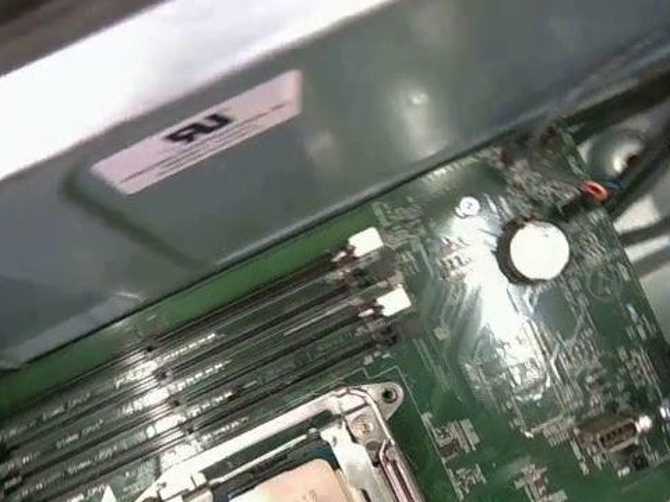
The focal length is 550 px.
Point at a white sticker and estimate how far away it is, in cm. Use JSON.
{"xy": [272, 103], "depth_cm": 8.0}
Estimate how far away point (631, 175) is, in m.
0.200
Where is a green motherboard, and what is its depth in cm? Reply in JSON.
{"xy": [543, 424], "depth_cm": 19.4}
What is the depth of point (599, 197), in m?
0.175
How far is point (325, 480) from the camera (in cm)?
18.4
